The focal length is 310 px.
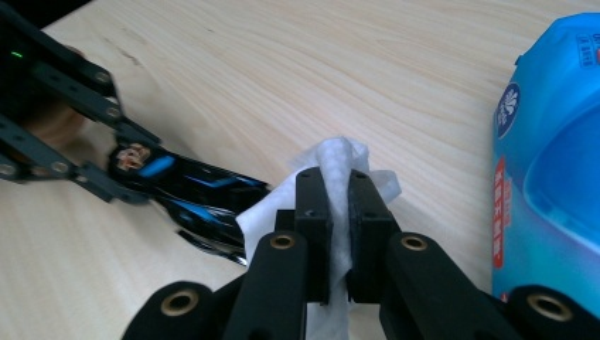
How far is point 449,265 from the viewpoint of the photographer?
0.201 ft

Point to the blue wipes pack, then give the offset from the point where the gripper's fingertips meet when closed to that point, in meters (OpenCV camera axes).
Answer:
[545, 184], offset (0.093, 0.000, 0.013)

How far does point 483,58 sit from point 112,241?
30.9 cm

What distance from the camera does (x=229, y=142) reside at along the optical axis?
242mm

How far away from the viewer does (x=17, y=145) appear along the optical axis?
15.9 cm

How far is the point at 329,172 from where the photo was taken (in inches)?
4.08

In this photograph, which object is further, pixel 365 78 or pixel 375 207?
pixel 365 78

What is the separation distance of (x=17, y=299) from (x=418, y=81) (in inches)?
12.62

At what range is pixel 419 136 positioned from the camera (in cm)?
21.4

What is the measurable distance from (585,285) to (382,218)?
3.24 inches

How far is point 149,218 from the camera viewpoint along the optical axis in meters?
0.22

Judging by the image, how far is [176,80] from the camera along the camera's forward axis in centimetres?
29.9

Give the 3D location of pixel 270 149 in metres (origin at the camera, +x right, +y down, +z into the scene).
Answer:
(-0.021, -0.015, 0.231)

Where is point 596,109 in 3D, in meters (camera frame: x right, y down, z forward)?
(0.121, -0.025, 0.125)

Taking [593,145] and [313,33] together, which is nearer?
[593,145]

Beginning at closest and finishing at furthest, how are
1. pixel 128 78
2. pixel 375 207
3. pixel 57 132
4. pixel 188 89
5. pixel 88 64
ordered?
pixel 375 207 → pixel 88 64 → pixel 57 132 → pixel 188 89 → pixel 128 78

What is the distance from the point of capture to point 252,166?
0.23m

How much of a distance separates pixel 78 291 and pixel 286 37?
10.57 inches
